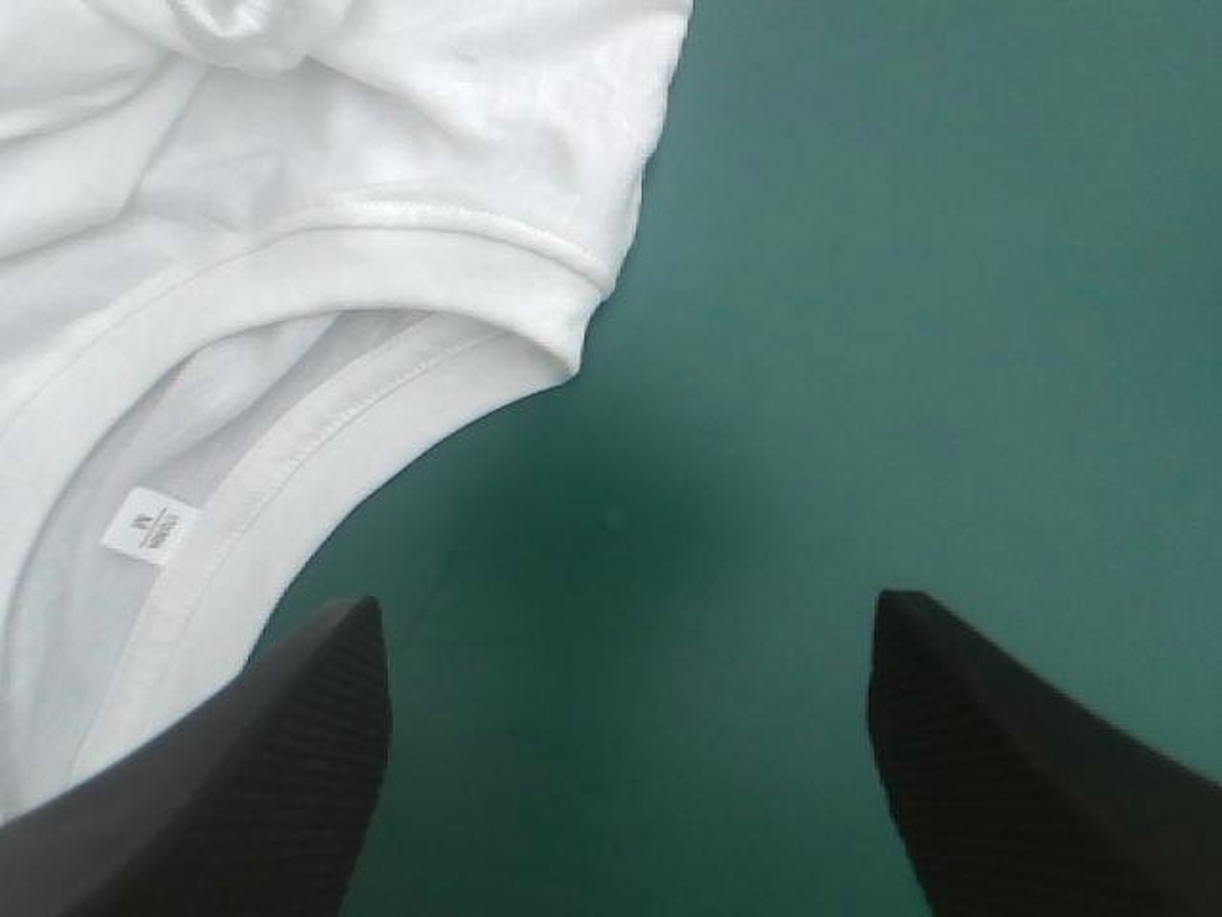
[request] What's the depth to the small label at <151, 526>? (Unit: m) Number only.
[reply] 0.223
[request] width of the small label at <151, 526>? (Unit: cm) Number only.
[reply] 1.5
